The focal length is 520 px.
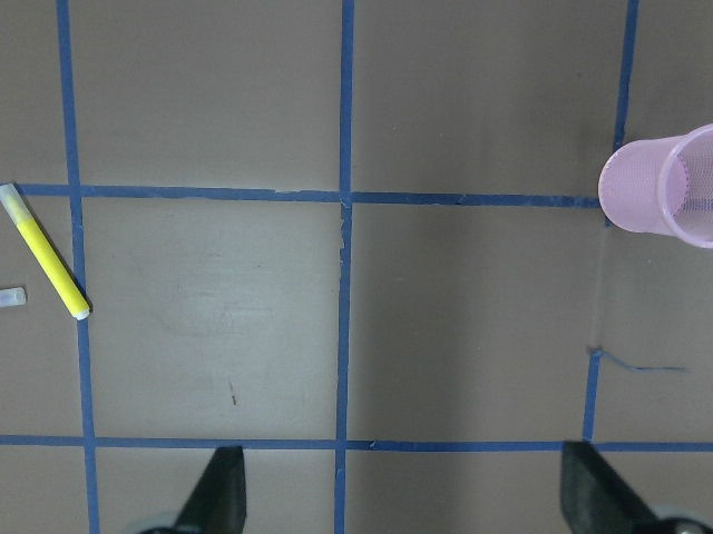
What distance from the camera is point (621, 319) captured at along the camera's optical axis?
489mm

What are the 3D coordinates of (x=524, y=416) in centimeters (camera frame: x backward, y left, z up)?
(-50.3, -15.9, -14.7)

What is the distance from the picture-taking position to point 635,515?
0.110 metres

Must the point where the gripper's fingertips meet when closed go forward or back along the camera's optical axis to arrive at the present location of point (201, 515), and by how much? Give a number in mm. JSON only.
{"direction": "back", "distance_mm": 50}

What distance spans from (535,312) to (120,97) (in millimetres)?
420

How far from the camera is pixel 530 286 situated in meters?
0.482

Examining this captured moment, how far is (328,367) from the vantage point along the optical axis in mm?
491

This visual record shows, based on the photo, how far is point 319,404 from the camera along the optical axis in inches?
19.56

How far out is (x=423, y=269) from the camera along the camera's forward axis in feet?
1.566

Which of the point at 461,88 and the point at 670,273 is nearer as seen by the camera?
the point at 461,88

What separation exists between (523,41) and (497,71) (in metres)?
0.033

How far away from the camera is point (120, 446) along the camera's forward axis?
1.638ft

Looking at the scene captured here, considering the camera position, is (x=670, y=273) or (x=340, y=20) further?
(x=670, y=273)

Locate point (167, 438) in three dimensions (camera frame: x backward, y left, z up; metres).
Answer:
(-0.499, 0.188, -0.168)

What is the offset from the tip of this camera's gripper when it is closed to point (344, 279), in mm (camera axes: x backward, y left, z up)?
(-317, 27, 46)

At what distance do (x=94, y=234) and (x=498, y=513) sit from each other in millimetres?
475

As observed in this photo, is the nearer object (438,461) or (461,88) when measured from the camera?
(461,88)

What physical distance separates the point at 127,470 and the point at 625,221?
519 millimetres

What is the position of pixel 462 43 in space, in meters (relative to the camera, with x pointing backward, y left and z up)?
(-0.446, -0.088, 0.193)

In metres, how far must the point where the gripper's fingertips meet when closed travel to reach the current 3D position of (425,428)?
0.361

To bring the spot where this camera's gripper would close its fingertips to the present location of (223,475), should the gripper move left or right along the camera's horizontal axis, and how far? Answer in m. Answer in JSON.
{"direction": "left", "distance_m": 0.046}

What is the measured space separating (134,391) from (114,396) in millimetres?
20

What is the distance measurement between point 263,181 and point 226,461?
0.355 metres

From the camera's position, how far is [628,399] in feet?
1.650

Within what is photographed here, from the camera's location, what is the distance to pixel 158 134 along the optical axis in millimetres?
452
